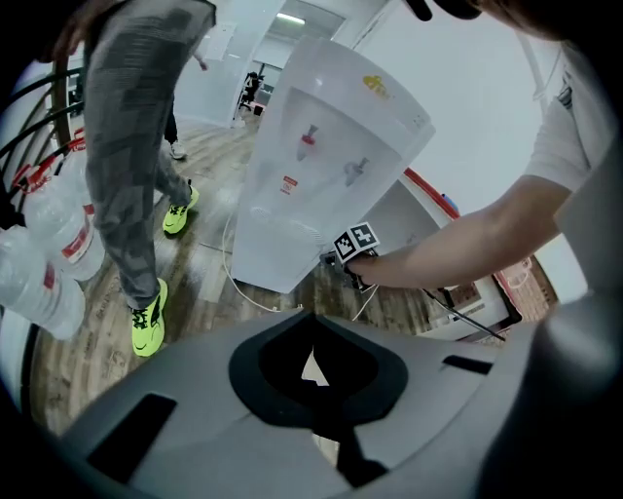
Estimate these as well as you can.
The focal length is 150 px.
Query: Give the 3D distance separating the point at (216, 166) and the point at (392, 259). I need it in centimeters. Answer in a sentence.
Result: They're about 155.7 cm apart.
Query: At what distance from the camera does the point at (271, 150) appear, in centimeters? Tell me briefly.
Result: Around 25.9 cm.
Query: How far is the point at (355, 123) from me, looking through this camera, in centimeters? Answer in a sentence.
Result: I'd estimate 20.9 cm.
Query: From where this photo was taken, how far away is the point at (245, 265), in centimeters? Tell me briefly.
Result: Maybe 56.7 cm.
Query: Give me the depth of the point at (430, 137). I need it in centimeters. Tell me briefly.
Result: Roughly 20.1 cm.
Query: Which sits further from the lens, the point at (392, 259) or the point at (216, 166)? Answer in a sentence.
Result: The farther one is the point at (216, 166).
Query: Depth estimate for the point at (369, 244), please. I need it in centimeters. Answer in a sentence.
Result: It's about 31.7 cm away.
